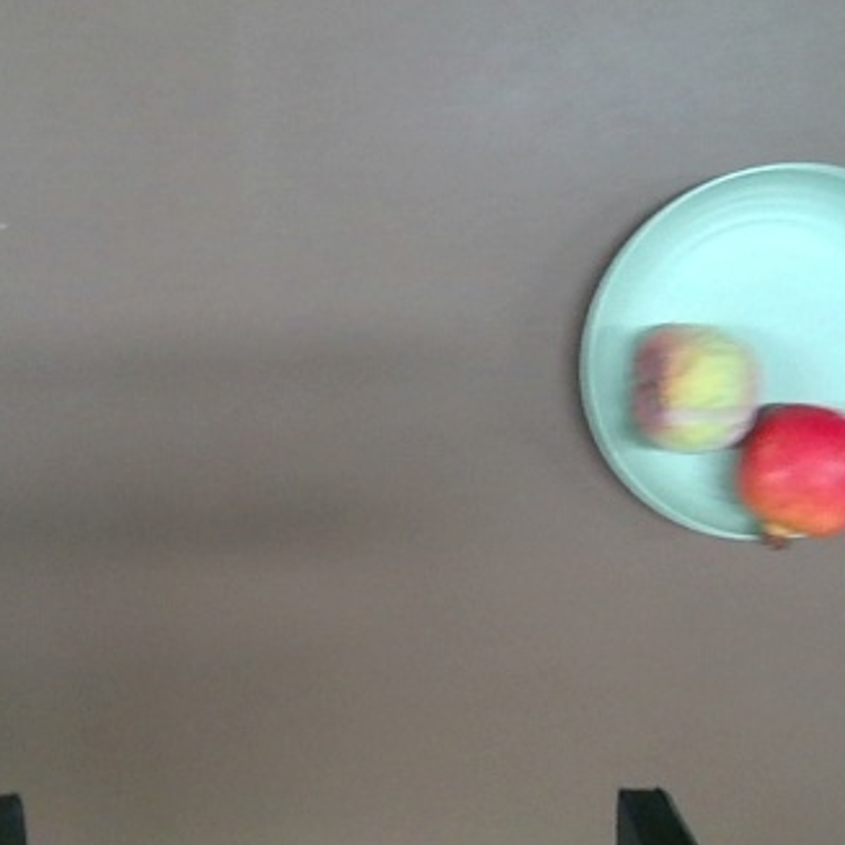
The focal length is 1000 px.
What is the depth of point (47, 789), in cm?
72.4
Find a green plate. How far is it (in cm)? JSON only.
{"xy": [815, 262], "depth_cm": 59.0}
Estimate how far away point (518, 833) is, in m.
0.702
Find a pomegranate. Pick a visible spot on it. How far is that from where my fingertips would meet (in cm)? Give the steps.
Where the fingertips would meet: at (323, 810), depth ≈ 16.4 cm
Pomegranate: at (804, 466), depth ≈ 55.2 cm
Forward = object depth − fingertip depth = 55.2 − 16.4 = 38.8 cm
Right of the fingertips ≈ 24.1 cm
Down from the fingertips ≈ -4.8 cm
Straight-line distance = √(forward² + right² + down²) = √(38.8² + 24.1² + (-4.8)²) = 45.9 cm
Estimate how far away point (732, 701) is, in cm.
66.5
